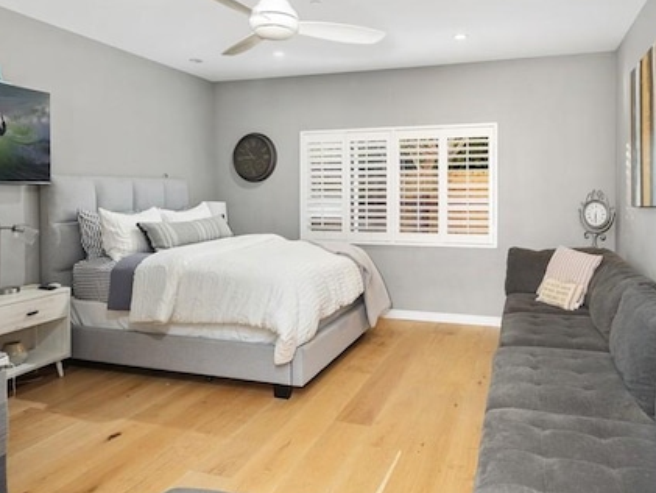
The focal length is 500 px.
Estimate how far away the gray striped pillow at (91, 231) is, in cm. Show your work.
Edge pixels: (86, 209), (94, 258)
Physical size: about 38.0 cm
Apparent size = sqrt((94 - 86)^2 + (258 - 209)^2) = 50 px
Distance from the camera = focal length * physical size / apparent size = 500 * 38.0 / 50 = 380.0 cm
